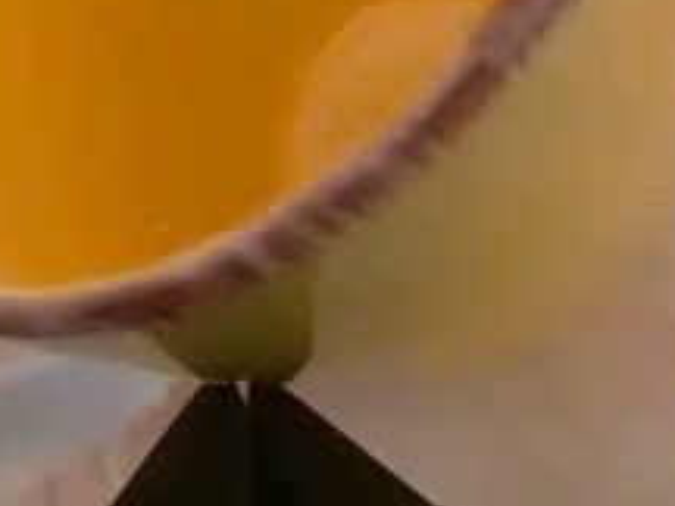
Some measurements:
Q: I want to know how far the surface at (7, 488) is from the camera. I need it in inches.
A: 7.6 inches
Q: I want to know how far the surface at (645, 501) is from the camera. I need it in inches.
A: 6.0 inches
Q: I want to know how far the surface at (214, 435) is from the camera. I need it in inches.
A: 3.6 inches
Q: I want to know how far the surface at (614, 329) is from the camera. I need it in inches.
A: 6.2 inches
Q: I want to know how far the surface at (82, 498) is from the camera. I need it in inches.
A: 7.3 inches
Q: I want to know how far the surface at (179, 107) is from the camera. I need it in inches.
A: 5.8 inches
